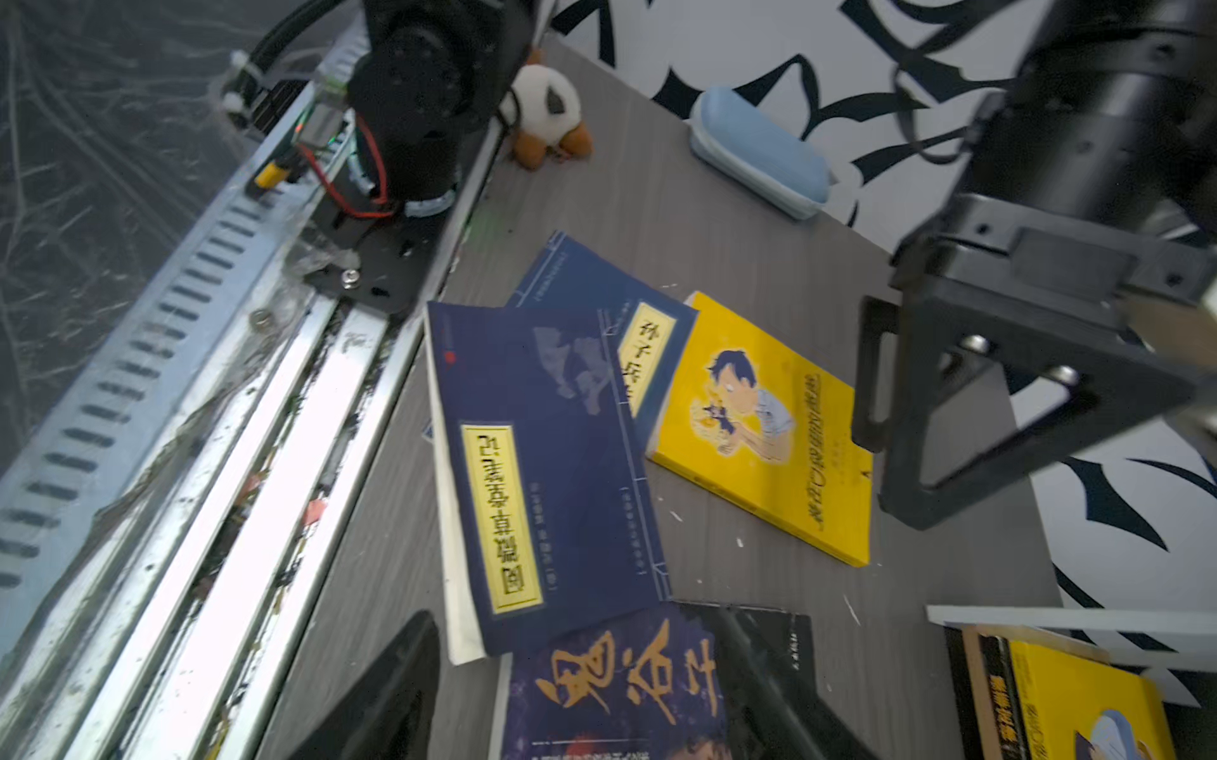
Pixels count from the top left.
Question: For the yellow cartoon book at (1062, 705) to be deleted by the crop, which half of the frame should be trimmed off, left or right?
1: right
2: left
Answer: 1

Question: Pushing the yellow cartoon book at (1062, 705) from its left side in the image, would it travel toward the edge or the middle of the photo?
1: the middle
2: the edge
Answer: 2

